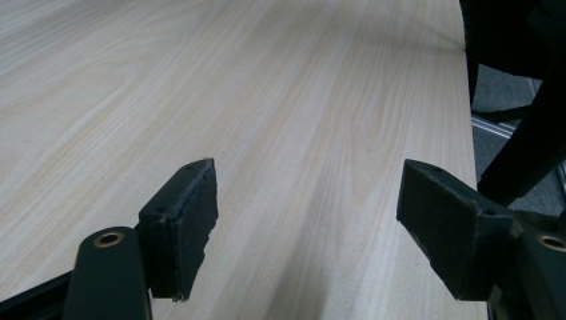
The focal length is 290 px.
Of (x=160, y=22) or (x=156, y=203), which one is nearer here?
(x=156, y=203)

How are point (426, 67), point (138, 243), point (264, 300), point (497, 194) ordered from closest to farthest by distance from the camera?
point (138, 243) → point (264, 300) → point (426, 67) → point (497, 194)

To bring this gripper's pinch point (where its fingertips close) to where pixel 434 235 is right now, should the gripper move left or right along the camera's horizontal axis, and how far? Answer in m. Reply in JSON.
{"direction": "right", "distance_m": 0.032}

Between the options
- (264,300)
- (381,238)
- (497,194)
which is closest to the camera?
(264,300)

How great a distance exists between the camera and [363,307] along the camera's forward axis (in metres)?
0.124

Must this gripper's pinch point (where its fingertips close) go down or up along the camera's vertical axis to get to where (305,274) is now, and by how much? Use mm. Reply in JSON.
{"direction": "down", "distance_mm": 45}

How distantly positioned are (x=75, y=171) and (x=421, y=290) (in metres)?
0.176

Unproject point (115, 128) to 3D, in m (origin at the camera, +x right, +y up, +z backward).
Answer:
(-0.093, 0.017, -0.161)

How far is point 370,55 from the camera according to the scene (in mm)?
248

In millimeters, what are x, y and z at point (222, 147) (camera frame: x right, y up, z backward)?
(-34, 7, -165)

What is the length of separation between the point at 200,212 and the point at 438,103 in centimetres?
21.0

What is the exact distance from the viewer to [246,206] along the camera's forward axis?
0.145 metres

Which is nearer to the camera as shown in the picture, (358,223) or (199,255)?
(199,255)

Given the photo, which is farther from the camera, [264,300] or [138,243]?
[264,300]

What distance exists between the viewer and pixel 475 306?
0.122 metres

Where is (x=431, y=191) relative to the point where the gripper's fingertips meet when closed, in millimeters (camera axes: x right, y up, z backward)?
(32, -3, 30)

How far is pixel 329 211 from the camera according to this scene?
15.1cm

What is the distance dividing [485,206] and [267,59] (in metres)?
0.187

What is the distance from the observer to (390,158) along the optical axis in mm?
180

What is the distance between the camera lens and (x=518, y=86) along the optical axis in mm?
1373

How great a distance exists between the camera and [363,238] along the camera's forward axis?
0.473 ft

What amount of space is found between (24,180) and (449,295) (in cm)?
20.6

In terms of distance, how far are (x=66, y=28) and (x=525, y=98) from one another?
170.3 cm

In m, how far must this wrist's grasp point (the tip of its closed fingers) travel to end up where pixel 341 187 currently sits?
0.054

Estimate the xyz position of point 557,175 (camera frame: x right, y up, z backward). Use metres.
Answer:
(1.039, -0.060, -1.082)

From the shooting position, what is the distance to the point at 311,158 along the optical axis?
0.559 ft

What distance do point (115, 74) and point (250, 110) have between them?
91 millimetres
